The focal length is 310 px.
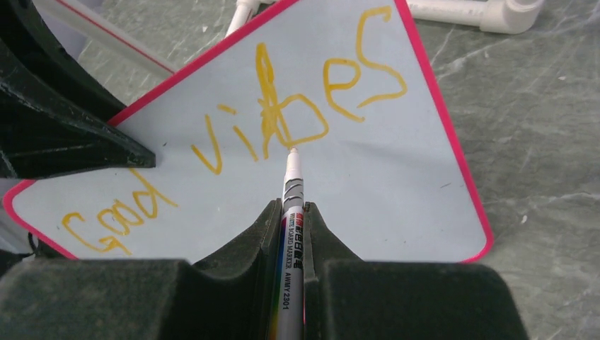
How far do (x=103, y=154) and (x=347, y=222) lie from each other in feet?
0.624

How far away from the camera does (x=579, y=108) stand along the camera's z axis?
12.04 inches

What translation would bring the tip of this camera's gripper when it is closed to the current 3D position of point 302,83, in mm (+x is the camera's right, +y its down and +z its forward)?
(4, -75, 54)

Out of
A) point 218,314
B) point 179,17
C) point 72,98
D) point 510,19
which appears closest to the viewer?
point 218,314

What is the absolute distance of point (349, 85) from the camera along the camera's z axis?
0.667 ft

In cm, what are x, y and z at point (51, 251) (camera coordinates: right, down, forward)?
(-45.7, 14.9, 54.6)

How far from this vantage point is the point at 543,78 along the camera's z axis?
1.058 feet

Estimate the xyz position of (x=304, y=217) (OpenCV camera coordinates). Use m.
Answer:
(0.000, 0.018, 0.115)

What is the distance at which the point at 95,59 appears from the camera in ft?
2.066

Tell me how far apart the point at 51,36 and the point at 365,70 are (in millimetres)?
194

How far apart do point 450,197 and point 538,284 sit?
0.456ft

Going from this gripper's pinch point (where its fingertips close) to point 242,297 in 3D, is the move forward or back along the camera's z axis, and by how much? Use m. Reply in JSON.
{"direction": "back", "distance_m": 0.099}

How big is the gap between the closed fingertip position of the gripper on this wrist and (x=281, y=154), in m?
0.088

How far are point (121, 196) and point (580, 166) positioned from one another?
42.3 cm

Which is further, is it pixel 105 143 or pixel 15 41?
pixel 105 143

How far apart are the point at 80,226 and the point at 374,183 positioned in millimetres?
256

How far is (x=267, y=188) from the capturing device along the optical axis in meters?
0.245

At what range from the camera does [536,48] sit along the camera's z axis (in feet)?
1.085

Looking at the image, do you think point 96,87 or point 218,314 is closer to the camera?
point 218,314

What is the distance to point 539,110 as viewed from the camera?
0.318 m

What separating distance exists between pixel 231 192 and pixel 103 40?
0.211 m

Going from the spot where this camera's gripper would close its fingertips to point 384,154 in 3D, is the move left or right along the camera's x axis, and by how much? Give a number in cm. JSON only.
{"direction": "right", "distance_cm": 6.5}

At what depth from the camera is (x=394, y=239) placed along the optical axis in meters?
0.266

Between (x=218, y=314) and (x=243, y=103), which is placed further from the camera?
(x=243, y=103)

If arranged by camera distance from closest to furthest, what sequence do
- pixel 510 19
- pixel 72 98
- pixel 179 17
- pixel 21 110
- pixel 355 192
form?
pixel 21 110 < pixel 72 98 < pixel 355 192 < pixel 510 19 < pixel 179 17

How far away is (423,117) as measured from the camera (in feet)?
0.705

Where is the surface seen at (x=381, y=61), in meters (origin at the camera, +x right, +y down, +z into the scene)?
(0.048, -0.068, 0.195)
